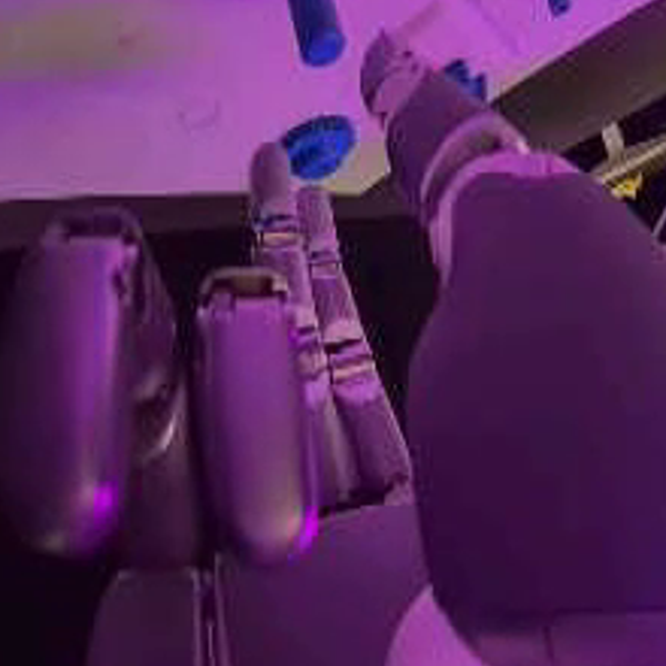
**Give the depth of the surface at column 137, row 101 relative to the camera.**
7.3 inches

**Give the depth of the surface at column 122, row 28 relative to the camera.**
5.5 inches

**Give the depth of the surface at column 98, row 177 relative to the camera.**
9.2 inches

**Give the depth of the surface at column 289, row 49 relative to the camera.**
7.6 inches

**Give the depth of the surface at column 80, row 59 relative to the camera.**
5.7 inches

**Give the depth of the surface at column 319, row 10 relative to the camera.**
4.7 inches

